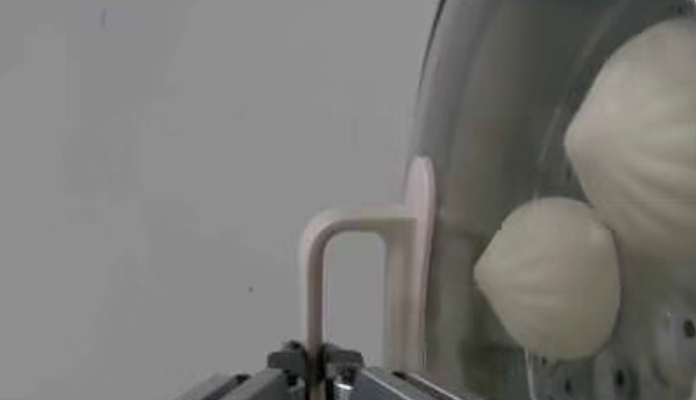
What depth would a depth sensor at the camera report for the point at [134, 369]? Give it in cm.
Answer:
About 50.4 centimeters
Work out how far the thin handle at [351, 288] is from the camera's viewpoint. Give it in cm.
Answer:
About 52.1 centimeters
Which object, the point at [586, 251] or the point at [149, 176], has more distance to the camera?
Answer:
The point at [149, 176]
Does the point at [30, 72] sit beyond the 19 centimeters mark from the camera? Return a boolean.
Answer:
True
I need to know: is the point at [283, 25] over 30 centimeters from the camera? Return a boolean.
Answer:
True
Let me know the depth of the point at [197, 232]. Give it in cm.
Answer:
About 49.5 centimeters
